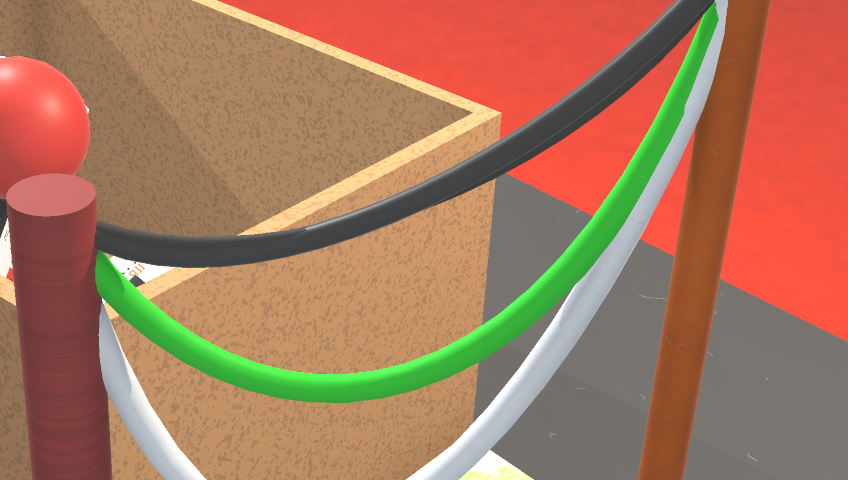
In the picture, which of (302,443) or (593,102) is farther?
(302,443)

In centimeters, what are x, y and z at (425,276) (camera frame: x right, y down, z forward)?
(0.1, 2.0, 84.6)

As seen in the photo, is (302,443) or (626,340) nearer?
(302,443)

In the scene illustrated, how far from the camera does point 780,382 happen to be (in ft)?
3.360

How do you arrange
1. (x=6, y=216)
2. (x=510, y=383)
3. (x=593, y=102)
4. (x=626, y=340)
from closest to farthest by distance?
(x=593, y=102)
(x=510, y=383)
(x=6, y=216)
(x=626, y=340)

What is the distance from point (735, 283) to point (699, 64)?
7.312 ft

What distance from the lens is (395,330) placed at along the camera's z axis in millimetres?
842

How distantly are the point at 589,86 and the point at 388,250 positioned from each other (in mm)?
340

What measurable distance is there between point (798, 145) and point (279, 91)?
7.689 feet

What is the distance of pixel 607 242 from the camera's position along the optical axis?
0.506 meters

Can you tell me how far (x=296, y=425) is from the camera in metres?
0.798

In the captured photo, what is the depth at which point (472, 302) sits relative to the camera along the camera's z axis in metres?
0.899

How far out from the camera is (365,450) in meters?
0.864

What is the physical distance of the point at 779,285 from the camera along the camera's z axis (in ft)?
8.717

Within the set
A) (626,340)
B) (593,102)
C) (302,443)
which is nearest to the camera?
(593,102)

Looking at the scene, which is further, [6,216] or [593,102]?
[6,216]

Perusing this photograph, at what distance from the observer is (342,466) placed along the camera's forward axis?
2.790 ft

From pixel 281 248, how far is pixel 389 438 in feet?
1.307

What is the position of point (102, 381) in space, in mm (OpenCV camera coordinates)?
(-108, 47, 519)

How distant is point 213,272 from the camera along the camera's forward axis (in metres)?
0.698

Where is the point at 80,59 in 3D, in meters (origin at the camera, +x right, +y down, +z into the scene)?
(-0.233, -0.123, 1.053)

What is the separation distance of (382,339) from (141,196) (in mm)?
301

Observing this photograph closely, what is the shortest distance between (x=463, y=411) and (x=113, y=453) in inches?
11.78
